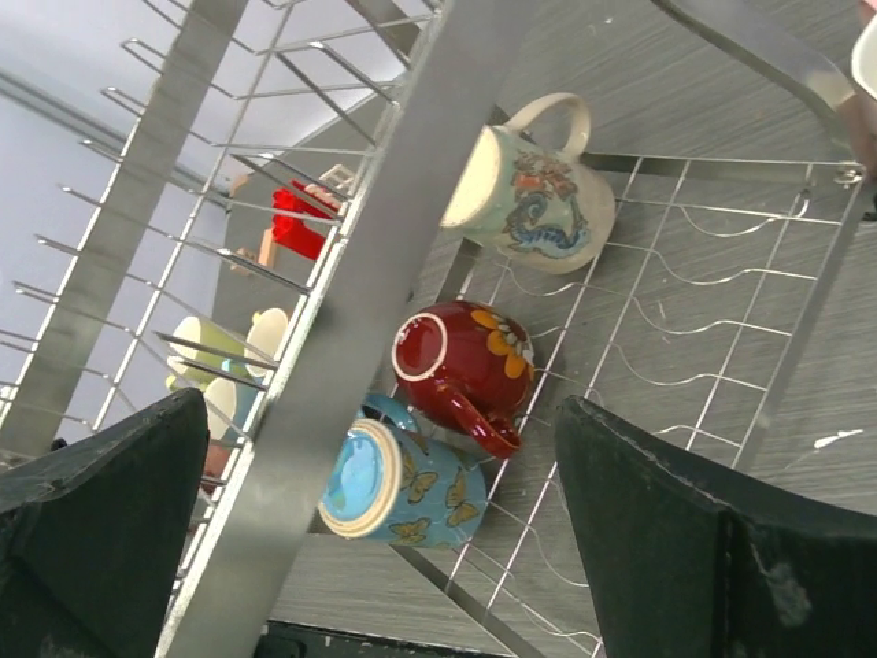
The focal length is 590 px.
Gripper yanks the cream mug at 532,204 sideways, camera view: which way does it go, left or right?
left

Moving your eyes downward from the top of the picture, which do you hit first: the cup or the cream mug at 532,204?
the cream mug

